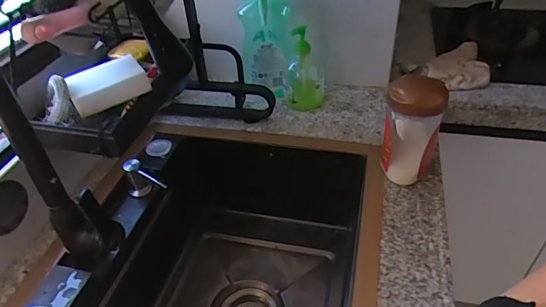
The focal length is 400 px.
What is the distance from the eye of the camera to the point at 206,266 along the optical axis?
2.685ft

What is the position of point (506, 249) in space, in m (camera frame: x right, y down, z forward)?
(0.662, 0.273, 1.147)

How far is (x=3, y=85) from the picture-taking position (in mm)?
431

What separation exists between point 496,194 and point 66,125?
1.00 metres

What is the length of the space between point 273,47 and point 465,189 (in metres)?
0.63

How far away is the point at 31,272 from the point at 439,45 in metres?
0.96

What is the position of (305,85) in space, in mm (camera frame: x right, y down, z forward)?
(71, -145, 867)

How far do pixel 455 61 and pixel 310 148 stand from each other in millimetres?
405

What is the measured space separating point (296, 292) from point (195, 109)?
0.42m

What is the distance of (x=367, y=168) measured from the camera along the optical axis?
714 millimetres

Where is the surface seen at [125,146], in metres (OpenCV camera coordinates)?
(-0.198, -0.010, 0.542)

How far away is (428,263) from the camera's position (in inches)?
21.61

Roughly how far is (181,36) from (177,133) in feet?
0.64

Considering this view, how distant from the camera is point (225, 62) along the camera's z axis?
845 millimetres

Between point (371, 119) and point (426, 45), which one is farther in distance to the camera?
point (426, 45)

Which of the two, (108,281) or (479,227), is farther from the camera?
(479,227)

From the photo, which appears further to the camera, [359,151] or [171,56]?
[359,151]

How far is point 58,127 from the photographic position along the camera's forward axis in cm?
53.2

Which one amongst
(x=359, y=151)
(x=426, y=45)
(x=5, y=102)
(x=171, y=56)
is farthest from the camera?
(x=426, y=45)

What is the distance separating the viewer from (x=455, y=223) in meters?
1.14

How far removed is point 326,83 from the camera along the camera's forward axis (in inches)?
35.32

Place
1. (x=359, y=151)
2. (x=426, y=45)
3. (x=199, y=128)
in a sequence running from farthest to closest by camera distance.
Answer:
(x=426, y=45), (x=199, y=128), (x=359, y=151)

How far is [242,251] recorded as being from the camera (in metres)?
0.84
